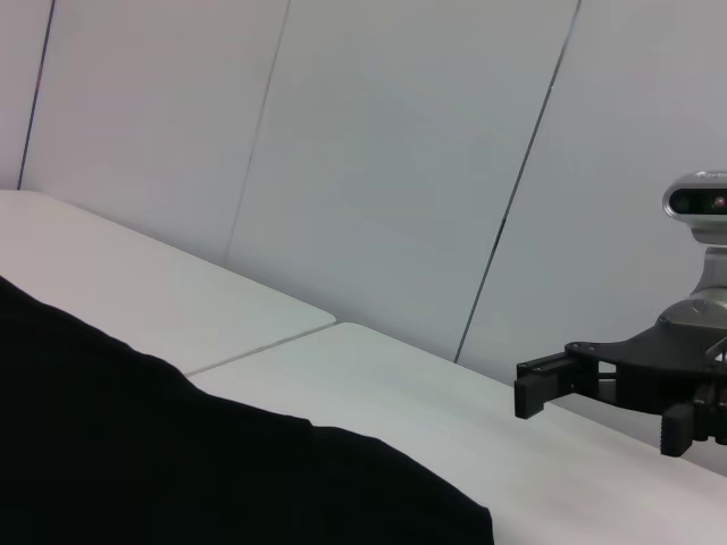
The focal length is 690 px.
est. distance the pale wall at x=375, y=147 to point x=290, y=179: 133mm
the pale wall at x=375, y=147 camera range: 911mm
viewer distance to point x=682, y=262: 798mm
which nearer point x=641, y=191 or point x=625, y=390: Point x=625, y=390
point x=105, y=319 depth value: 699mm
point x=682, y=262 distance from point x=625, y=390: 464mm
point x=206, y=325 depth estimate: 765mm
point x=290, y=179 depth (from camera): 963mm
